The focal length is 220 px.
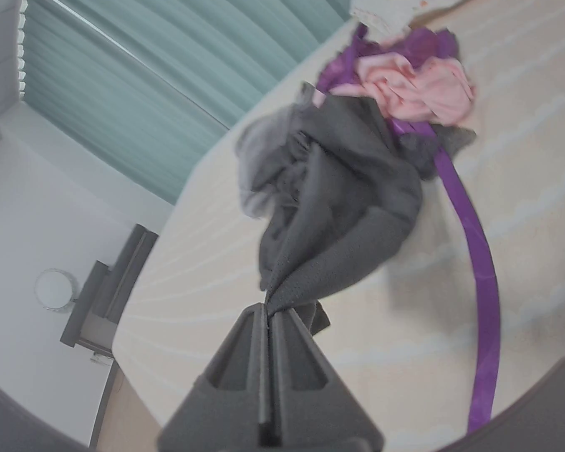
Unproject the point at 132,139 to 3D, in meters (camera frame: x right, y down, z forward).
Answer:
(-1.572, -0.878, 1.832)

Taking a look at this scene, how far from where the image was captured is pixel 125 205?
2283 mm

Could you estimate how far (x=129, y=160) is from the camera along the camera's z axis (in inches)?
82.66

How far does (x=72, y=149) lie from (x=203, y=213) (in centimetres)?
265.3

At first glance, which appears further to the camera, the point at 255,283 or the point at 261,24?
the point at 261,24

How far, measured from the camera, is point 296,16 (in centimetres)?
93.7

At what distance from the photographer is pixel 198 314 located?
44.6cm

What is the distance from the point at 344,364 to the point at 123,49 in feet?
6.948

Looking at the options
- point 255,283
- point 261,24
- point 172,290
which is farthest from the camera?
point 261,24

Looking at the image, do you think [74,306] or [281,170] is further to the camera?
[74,306]

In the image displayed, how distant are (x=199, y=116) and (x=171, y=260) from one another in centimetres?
135.9

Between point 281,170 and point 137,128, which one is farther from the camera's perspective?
point 137,128

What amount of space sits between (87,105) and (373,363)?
2.760 meters

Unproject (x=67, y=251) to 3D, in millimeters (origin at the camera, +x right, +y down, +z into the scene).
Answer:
(-2531, 407, 1865)

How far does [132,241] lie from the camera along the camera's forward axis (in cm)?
229.3

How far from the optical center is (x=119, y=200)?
223.1 centimetres

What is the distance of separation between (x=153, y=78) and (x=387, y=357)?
6.658ft

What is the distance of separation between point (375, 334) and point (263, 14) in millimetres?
1567

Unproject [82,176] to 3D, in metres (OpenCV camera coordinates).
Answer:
(-2.389, -0.516, 1.910)

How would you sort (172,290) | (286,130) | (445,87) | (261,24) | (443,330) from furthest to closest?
(261,24), (172,290), (286,130), (445,87), (443,330)

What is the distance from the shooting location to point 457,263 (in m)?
0.166

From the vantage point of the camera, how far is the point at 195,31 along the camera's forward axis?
1011mm

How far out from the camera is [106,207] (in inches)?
84.58
